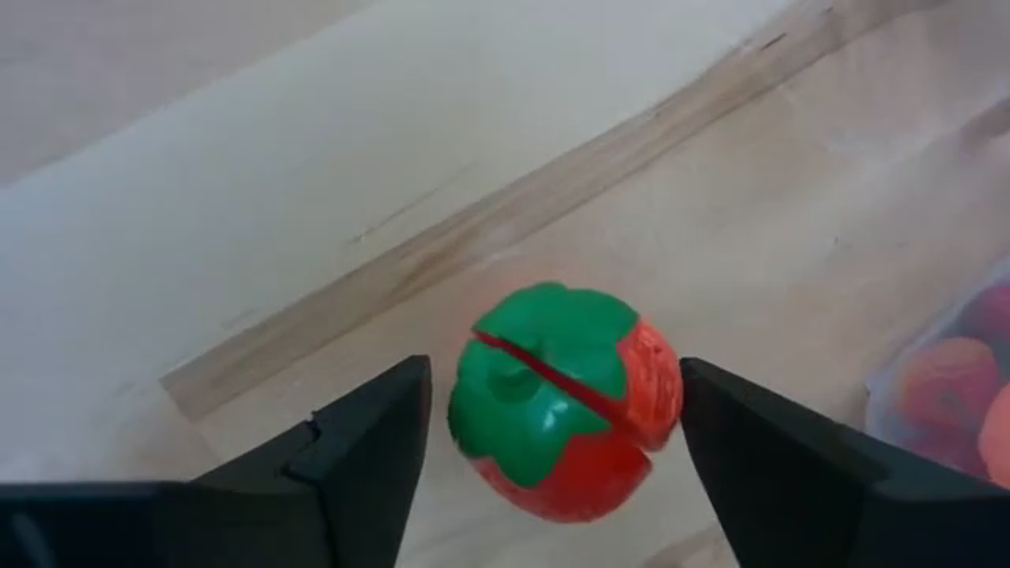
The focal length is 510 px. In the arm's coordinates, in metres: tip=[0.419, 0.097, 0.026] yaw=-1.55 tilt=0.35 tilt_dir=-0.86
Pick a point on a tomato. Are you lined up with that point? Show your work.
Tomato: pixel (567, 399)
Going straight down, the gripper lands at: (556, 378)
Offset right in the image ≈ -0.007 m (measured parallel to the ground, though from here the point appears right of the landing spot)
Offset up in the image ≈ 0.004 m
Image right, in the arm's axes = (cos(yaw), sin(yaw)) = (cos(-1.55), sin(-1.55)) = (0.021, -1.000)
Image up, in the arm's axes = (-sin(yaw), cos(yaw)) = (1.000, 0.021)
Move = offset right * image right + offset up * image up = -0.007 * (0.021, -1.000) + 0.004 * (1.000, 0.021) = (0.004, 0.007) m
Goal = tip + move = (0.419, 0.097) + (0.004, 0.007) = (0.423, 0.104) m
Distance to move = sqrt(0.004^2 + 0.007^2) = 0.008 m
Lined up (within 0.02 m)? 0.008 < 0.02, so yes
